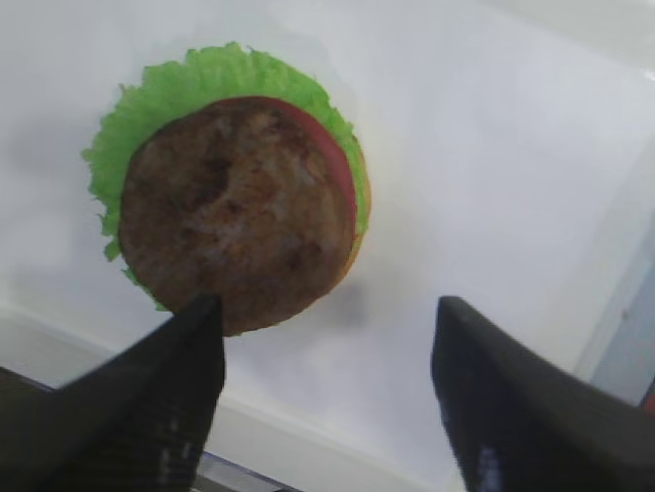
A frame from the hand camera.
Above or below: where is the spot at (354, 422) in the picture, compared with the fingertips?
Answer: below
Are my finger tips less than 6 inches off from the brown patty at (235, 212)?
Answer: yep
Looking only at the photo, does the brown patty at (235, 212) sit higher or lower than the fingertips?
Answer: higher
